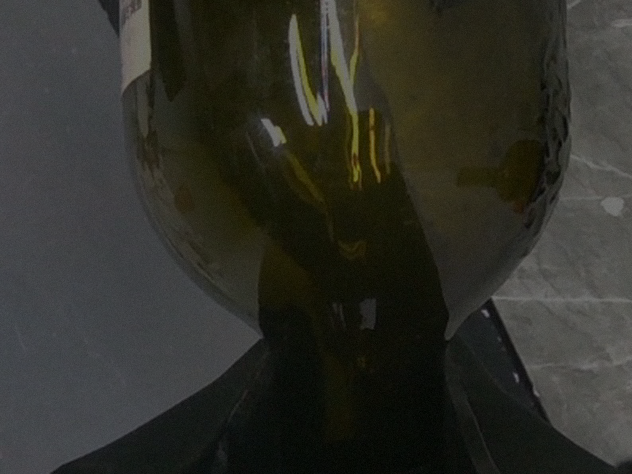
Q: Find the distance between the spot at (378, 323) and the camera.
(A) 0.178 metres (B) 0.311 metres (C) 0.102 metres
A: C
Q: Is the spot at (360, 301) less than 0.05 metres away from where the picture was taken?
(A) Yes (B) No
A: B
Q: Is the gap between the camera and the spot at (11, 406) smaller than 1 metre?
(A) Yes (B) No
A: A
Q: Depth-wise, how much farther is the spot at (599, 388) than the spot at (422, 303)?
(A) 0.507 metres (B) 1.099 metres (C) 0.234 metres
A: C
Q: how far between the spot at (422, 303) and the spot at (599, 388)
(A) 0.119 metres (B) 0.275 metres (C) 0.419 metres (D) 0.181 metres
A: B
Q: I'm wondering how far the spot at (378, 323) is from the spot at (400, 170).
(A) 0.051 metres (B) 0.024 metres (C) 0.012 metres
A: B
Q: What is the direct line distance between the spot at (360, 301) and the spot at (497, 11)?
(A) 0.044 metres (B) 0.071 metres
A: A
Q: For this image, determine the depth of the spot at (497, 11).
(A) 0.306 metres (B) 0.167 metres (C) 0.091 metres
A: C
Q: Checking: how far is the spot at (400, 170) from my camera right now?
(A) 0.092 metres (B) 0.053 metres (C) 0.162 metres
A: A
